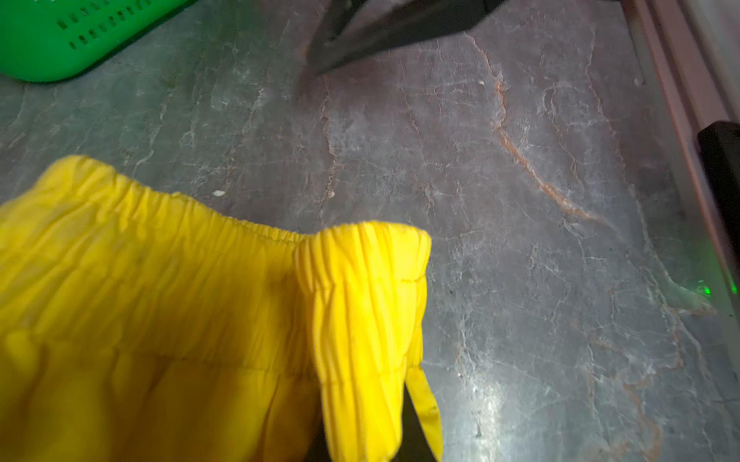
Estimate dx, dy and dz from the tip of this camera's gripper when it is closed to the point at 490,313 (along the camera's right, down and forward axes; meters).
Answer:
(0.062, -0.012, 0.035)

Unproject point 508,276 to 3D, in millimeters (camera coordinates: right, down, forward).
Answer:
(74, 23, 137)

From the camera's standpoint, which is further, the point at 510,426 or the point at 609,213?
the point at 609,213

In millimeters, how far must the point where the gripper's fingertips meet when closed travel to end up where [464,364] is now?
52

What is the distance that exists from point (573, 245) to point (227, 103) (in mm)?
231

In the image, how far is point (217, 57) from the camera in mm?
197

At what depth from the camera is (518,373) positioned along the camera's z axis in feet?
0.389

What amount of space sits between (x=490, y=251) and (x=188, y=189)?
0.571 feet

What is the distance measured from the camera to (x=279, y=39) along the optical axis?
208 mm

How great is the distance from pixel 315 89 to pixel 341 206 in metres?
0.092

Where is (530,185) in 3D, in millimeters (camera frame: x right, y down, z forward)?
(100, -25, 160)

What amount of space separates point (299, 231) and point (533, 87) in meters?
0.197

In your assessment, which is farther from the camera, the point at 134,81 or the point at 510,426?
the point at 134,81

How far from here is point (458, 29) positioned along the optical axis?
103 mm

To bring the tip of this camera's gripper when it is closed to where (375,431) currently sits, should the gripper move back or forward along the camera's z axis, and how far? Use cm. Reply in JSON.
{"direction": "back", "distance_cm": 3.6}

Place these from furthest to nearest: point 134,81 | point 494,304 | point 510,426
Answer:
point 134,81
point 494,304
point 510,426

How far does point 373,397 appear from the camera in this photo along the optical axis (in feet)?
0.197

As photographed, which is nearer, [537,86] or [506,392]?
[506,392]

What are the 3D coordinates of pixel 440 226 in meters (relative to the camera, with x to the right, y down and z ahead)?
(0.041, -0.001, 0.147)

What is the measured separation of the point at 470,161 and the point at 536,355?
0.106 meters

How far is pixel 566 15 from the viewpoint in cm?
23.4

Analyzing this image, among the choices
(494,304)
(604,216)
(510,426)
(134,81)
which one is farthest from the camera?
(134,81)

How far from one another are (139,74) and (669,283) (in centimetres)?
35.3

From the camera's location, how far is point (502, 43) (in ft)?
0.704

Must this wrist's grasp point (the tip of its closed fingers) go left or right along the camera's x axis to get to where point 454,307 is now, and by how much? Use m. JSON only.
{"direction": "right", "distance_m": 0.044}

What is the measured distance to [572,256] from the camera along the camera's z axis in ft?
0.466

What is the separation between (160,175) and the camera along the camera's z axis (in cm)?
15.4
